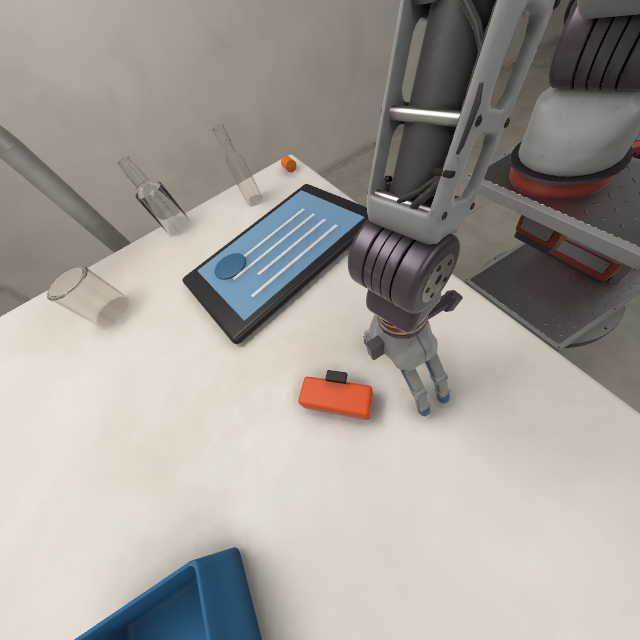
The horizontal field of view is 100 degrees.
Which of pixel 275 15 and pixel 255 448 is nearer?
pixel 255 448

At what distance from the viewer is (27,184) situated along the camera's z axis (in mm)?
1573

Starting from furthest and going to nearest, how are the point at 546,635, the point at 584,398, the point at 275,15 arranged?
the point at 275,15, the point at 584,398, the point at 546,635

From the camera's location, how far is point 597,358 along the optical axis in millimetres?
1076

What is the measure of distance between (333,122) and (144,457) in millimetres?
2513

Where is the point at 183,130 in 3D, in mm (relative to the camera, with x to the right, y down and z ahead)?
(-892, -1238, 1742)

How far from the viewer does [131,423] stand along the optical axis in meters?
0.550

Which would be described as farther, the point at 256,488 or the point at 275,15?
the point at 275,15

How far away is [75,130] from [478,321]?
2252mm

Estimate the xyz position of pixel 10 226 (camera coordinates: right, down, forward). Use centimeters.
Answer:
(-192.6, -58.2, 166.0)

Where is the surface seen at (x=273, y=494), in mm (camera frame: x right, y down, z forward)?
(-72, 271, 413)

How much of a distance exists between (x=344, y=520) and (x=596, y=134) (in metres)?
0.684

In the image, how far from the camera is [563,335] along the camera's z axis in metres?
0.893

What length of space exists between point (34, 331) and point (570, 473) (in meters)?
1.301

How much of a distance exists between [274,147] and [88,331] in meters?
1.921

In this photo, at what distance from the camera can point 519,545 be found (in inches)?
12.50

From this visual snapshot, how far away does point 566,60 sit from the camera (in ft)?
1.228

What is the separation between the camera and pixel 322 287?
2.016 feet

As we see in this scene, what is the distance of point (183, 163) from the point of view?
1.861 meters

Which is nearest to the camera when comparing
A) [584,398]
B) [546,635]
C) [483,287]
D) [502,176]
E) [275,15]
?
[546,635]

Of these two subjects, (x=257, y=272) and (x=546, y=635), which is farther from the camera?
(x=257, y=272)

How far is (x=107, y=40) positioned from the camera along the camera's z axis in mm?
1365

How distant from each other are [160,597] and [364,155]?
277.2 centimetres
